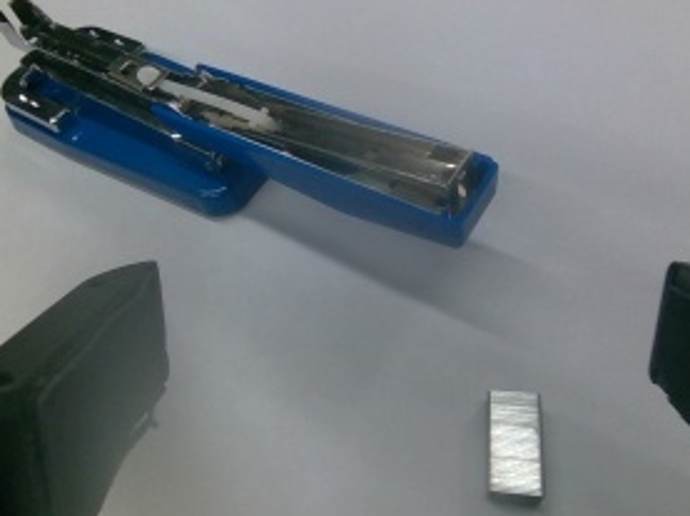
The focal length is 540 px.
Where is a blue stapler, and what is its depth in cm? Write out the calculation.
Position in the image: (195, 130)
Edges: (206, 212), (251, 80)
Size in pixels = sqrt((251 - 206)**2 + (212 - 80)**2) = 139 px
Physical size ~ 4.7 cm
Depth = focal length * physical size / size in pixels = 540 * 4.7 / 139 = 18.3 cm
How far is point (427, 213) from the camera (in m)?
0.135
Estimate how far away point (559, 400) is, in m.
0.138
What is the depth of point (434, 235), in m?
0.140
